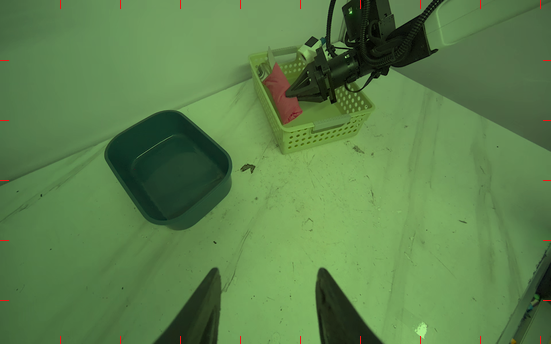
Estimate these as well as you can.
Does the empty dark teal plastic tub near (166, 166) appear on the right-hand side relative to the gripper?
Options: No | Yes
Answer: No
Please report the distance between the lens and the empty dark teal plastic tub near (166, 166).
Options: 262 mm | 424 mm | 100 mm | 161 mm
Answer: 424 mm
